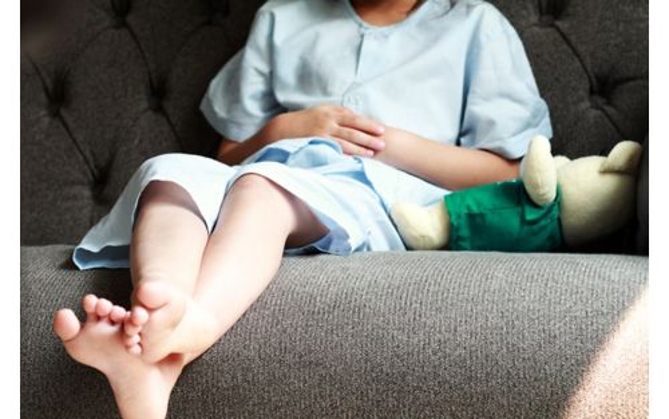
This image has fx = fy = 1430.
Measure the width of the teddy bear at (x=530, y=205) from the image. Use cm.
About 13.7 centimetres
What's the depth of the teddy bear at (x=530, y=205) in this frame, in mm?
About 1724 millimetres
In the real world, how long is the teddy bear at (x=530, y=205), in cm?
About 29.0 centimetres
